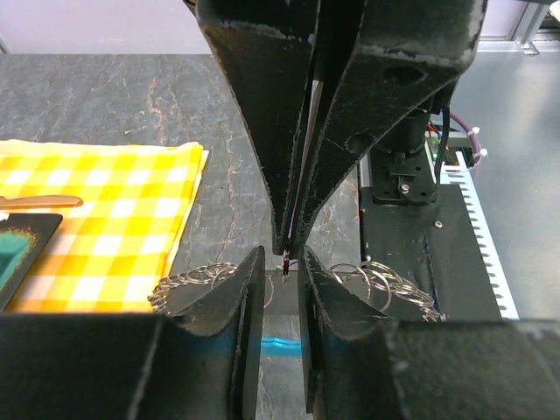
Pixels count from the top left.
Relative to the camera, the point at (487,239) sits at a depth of 346 mm.
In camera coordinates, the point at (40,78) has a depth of 597 mm.
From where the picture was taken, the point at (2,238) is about 353 mm away.
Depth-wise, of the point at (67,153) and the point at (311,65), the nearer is the point at (311,65).
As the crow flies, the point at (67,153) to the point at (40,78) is 254 mm.
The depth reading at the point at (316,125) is 97 mm.
